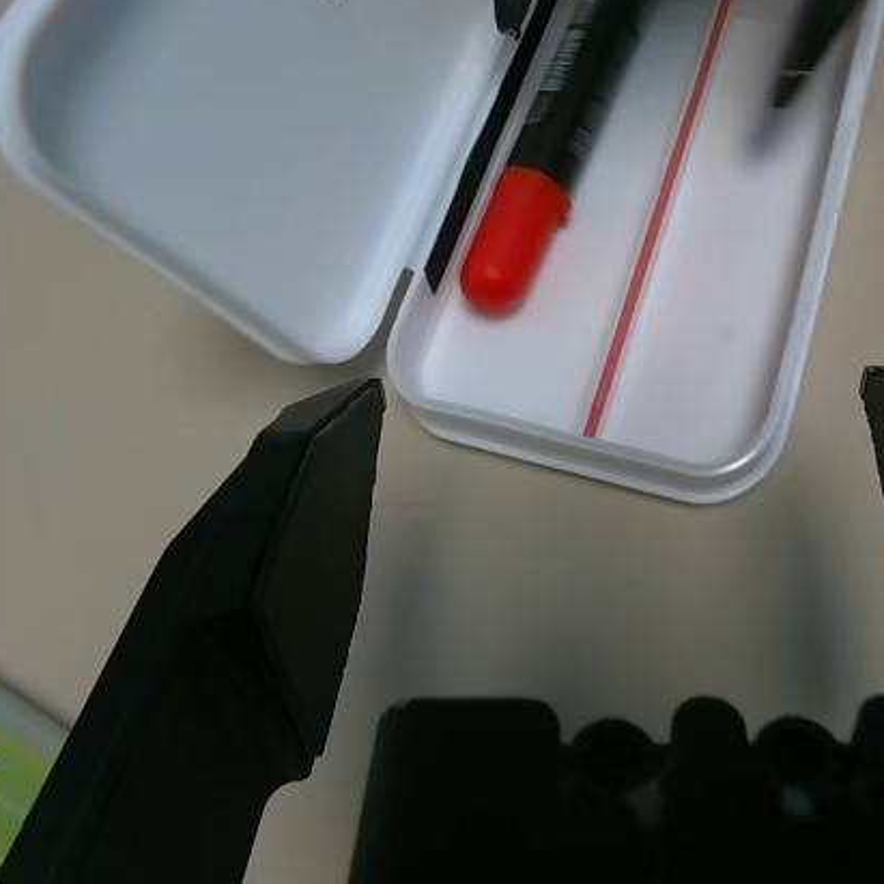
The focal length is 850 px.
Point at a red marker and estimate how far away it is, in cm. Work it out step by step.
Position in the image: (530, 205)
Edge pixels: (537, 94), (601, 122)
Span in pixels = √((601 - 537)² + (122 - 94)²) = 70 px
Real span ≈ 1.7 cm
Distance = focal length · real span / span in pixels = 850 · 1.7 / 70 = 20.6 cm
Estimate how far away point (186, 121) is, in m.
0.148
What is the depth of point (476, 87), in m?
0.212
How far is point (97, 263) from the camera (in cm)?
23.6
